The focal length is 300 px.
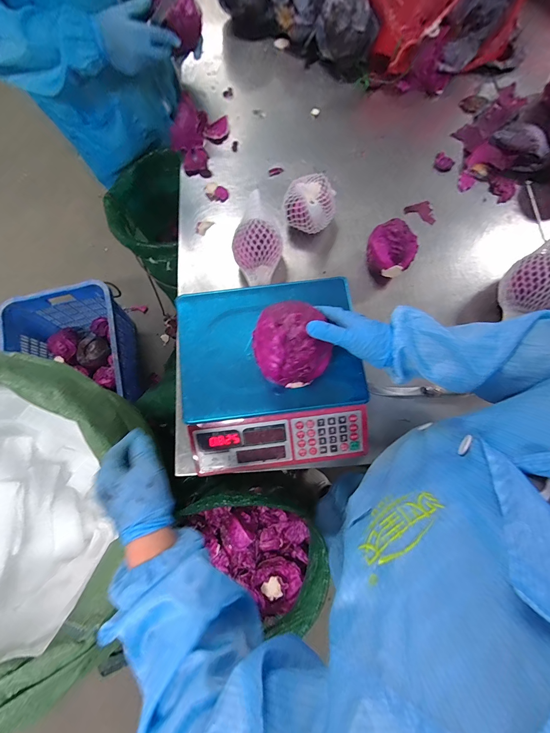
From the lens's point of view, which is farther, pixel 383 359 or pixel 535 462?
pixel 383 359

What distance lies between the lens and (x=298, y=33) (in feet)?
2.57

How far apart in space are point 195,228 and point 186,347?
334mm

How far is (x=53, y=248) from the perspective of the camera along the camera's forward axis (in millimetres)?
1516

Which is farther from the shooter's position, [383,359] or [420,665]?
[383,359]

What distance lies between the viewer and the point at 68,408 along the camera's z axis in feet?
1.61

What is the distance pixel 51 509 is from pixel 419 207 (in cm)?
101.5

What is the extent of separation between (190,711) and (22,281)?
73.66 inches

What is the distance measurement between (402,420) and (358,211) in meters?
0.47

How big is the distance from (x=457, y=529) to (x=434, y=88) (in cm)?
103.5

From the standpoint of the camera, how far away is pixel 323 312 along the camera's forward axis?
0.45 metres

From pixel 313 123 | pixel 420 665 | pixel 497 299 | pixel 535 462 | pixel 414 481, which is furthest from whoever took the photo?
pixel 313 123

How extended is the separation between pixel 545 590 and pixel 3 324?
1560mm

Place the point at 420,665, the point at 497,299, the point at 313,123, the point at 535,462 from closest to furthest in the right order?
1. the point at 420,665
2. the point at 535,462
3. the point at 497,299
4. the point at 313,123

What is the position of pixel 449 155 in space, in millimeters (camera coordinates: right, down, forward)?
(412, -497, 718)

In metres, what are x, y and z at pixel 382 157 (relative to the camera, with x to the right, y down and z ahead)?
(0.257, -0.501, 0.728)

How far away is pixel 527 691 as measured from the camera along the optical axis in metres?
0.13

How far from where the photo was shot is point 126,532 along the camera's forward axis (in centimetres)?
32.9

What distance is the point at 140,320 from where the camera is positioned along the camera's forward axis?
4.739 feet

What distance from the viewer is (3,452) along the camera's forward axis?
585mm

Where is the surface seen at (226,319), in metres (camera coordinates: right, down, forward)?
(-0.081, -0.079, 0.513)

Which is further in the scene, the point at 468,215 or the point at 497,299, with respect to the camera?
the point at 468,215

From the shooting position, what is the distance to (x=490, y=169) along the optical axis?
69.5 cm
